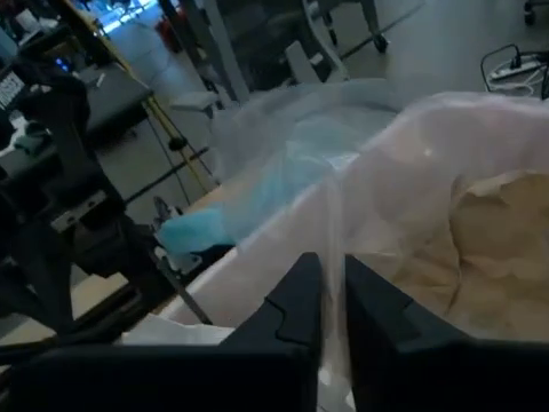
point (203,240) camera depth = 517 millimeters
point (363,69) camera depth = 2523 millimeters
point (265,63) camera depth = 1328 millimeters
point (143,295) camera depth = 585 millimeters
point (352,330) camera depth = 83 millimeters
